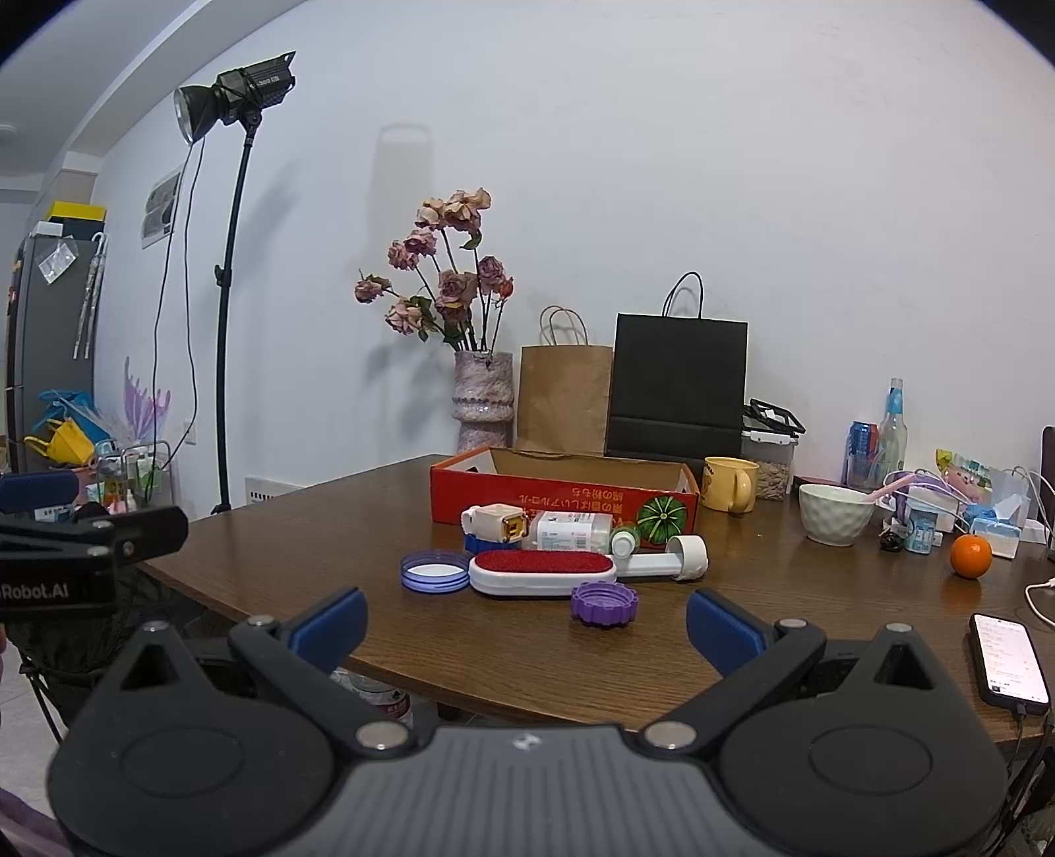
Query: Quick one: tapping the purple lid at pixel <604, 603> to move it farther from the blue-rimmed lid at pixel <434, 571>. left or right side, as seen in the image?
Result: left
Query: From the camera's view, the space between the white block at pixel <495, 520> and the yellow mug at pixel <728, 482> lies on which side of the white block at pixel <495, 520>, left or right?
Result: right
